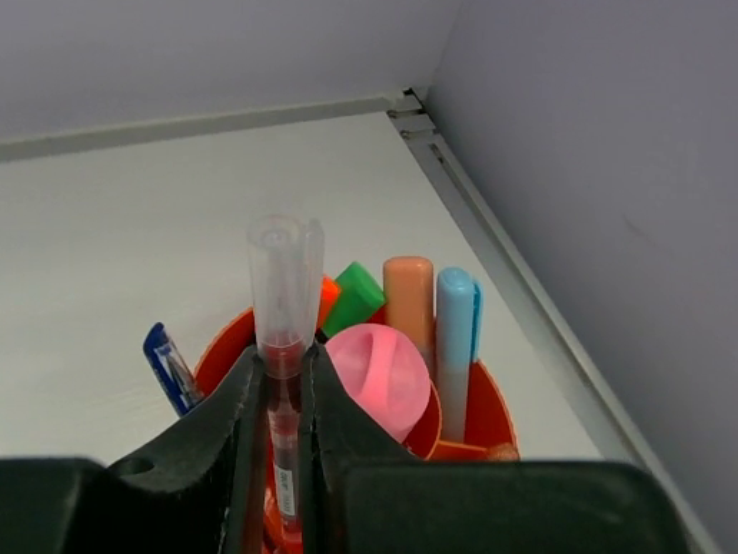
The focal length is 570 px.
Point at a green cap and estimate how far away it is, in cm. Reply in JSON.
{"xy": [356, 292], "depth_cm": 26.3}
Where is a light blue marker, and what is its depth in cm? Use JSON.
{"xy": [456, 332], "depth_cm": 25.2}
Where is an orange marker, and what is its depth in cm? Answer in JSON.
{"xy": [411, 304], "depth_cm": 26.3}
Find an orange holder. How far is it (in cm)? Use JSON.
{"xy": [485, 402], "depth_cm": 26.8}
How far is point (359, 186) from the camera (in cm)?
46.3
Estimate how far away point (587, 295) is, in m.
0.424
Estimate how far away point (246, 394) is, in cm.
10.8
